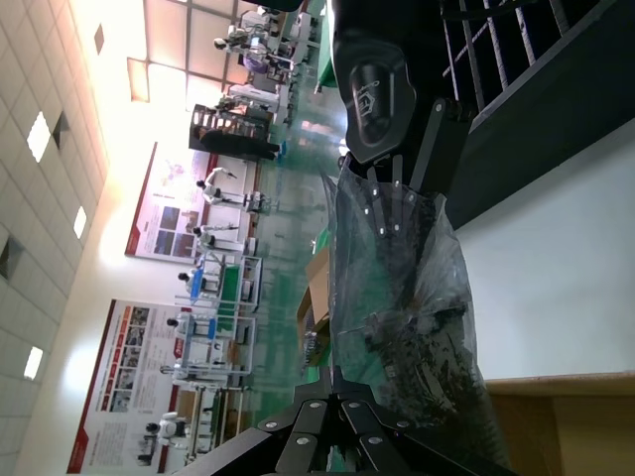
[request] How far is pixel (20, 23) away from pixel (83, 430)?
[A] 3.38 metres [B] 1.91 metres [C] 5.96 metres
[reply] [C] 5.96 metres
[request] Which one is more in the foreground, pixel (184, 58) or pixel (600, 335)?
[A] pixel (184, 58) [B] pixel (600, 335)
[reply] [B] pixel (600, 335)
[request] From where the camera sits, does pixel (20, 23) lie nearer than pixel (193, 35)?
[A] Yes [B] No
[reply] [A] Yes
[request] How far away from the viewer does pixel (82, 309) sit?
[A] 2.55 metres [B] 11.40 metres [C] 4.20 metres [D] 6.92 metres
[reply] [D] 6.92 metres
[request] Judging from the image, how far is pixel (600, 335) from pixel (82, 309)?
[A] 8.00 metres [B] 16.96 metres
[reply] [A] 8.00 metres
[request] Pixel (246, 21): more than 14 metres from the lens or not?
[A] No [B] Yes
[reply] [A] No
